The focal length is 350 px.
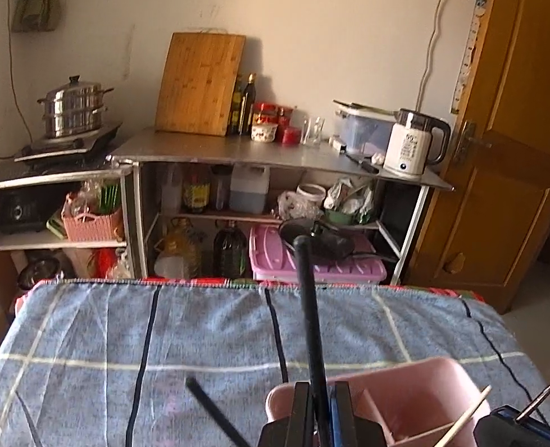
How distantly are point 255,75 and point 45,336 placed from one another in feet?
4.155

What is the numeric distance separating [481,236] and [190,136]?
1355 millimetres

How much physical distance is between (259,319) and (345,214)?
1138 mm

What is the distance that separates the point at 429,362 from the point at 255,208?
4.276ft

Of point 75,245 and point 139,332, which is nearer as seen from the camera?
point 139,332

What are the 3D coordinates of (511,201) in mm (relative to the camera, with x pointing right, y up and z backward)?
(1080, 159, -1344)

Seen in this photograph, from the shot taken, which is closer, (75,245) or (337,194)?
(75,245)

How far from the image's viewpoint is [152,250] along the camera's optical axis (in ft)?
4.399

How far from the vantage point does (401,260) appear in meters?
1.311

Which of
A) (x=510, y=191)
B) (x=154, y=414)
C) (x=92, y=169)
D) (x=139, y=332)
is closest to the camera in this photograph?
(x=154, y=414)

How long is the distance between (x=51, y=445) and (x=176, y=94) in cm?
134.7

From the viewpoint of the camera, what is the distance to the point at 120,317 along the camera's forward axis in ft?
1.356

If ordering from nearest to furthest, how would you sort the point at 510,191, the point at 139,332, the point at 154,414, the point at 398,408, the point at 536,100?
the point at 398,408
the point at 154,414
the point at 139,332
the point at 536,100
the point at 510,191

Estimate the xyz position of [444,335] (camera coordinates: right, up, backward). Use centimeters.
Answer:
(24.7, -15.8, -44.3)

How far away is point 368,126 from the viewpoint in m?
1.301

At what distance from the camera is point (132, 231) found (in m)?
1.151

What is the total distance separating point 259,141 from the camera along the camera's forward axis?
4.481 ft

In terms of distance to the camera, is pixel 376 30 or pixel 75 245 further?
pixel 376 30

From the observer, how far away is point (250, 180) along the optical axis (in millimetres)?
1447

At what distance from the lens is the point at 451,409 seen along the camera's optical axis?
0.207 meters

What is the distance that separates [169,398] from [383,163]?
3.693ft

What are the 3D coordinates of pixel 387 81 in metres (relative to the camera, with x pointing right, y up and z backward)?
(0.480, 0.676, -1.434)

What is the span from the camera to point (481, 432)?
0.107 m
